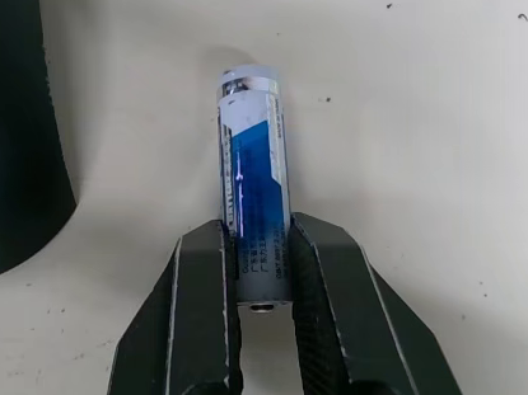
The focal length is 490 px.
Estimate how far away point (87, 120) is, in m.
0.11
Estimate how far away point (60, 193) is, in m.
0.10
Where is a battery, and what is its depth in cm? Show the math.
Pixel: (251, 116)
Edges: (248, 65), (261, 308)
Size in the image = sqrt((261 - 248)^2 + (308 - 65)^2) = 243 px
Actual size ≈ 5.0 cm
Depth = focal length * actual size / size in the image = 490 * 5.0 / 243 = 10.1 cm
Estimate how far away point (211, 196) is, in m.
0.10
